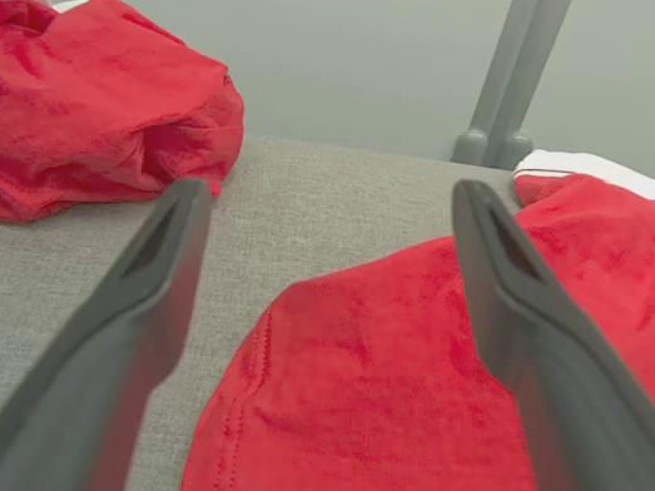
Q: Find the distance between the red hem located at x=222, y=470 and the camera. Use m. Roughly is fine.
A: 0.21 m.
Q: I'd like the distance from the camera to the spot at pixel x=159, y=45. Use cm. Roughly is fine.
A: 31 cm.
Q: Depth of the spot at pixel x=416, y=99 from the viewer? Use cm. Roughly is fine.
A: 75 cm.
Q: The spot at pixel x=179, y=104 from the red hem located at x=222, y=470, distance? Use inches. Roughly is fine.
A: 7 in.
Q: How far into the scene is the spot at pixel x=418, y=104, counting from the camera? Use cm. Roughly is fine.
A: 76 cm.
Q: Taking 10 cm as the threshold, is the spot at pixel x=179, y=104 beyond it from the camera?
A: Yes.
